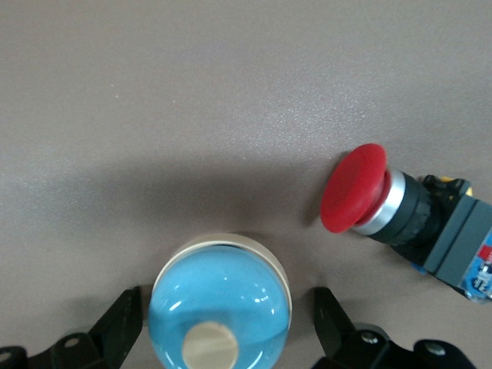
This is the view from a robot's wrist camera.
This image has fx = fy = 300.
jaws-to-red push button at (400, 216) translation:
Right by 6.5 centimetres / up by 5.5 centimetres / back by 5.2 centimetres
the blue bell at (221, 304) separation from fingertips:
5.8 centimetres
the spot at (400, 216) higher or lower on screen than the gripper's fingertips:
Higher
